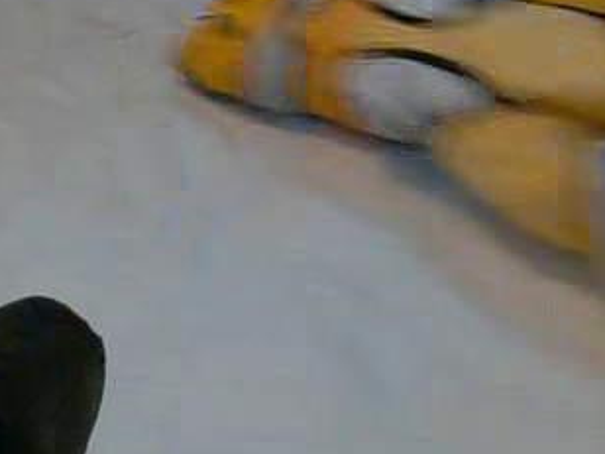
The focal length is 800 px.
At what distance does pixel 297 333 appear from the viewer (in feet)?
0.973

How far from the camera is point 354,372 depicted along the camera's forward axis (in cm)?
27.3

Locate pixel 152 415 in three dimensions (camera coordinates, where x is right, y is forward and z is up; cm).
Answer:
(-5.2, 27.1, -6.5)

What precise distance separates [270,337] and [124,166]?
19.5 cm

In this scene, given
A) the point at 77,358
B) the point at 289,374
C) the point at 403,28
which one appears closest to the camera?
the point at 77,358

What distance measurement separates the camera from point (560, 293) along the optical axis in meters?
0.289

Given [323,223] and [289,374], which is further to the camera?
[323,223]

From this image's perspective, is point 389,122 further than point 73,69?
No

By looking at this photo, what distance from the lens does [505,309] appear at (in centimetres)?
28.8

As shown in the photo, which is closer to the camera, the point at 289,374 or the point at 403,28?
the point at 289,374

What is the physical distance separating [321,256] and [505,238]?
0.077 meters

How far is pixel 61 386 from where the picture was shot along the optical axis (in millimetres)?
90

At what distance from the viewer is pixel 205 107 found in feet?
1.671

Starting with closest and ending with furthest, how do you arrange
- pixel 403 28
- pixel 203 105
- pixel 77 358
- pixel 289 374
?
1. pixel 77 358
2. pixel 289 374
3. pixel 403 28
4. pixel 203 105

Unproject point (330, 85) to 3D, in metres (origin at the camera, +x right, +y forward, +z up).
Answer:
(0.014, 0.388, 0.068)

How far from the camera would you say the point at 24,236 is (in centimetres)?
40.0

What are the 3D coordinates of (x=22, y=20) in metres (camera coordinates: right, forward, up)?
(-0.274, 0.791, 0.201)

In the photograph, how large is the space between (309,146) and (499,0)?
12.8 centimetres

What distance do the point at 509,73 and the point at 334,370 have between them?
13.3 centimetres

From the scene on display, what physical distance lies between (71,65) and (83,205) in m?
0.261

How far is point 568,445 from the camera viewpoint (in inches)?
9.06

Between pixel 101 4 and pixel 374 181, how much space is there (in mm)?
512

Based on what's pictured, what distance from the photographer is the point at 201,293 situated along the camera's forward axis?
32.9 centimetres
